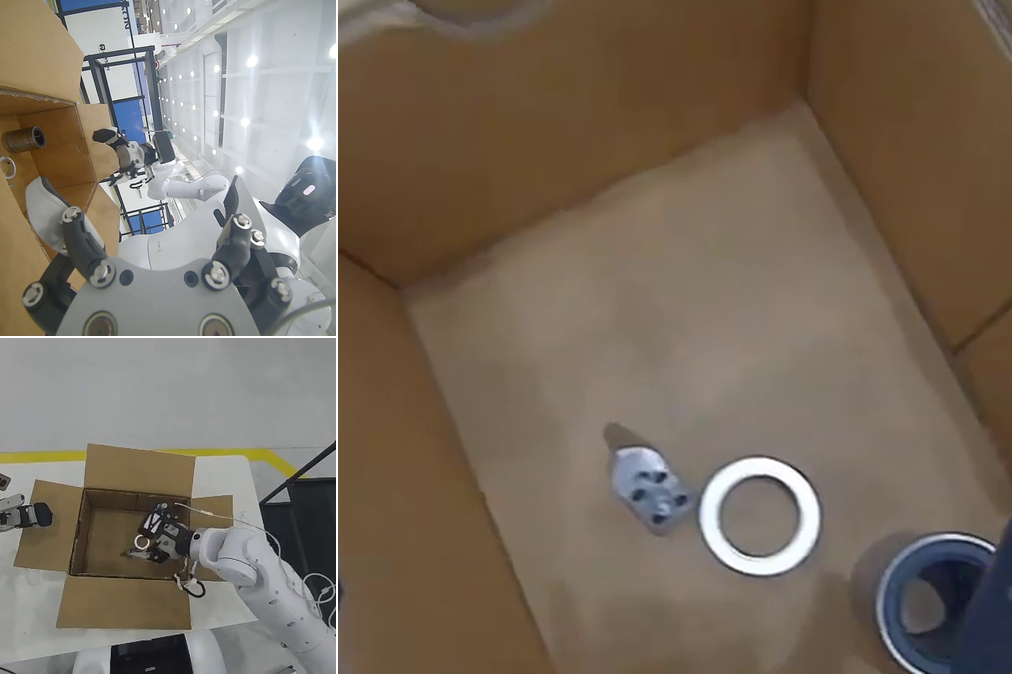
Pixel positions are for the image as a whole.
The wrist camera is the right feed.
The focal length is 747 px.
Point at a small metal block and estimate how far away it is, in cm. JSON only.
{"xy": [649, 488], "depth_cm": 32.3}
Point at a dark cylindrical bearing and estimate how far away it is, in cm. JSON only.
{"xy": [921, 605], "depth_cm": 32.1}
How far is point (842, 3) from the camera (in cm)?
26.8
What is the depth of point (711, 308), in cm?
34.9
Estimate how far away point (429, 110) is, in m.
0.253
